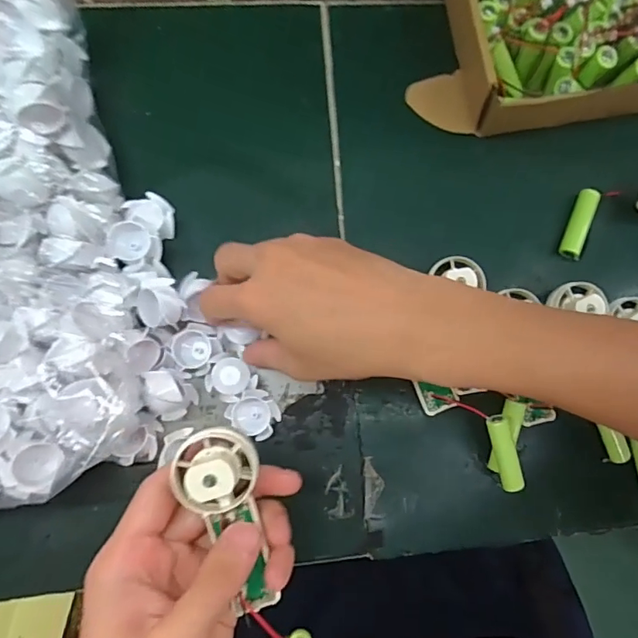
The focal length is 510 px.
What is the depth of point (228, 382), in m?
0.325
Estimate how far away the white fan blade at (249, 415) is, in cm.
33.4
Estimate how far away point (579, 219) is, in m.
0.358
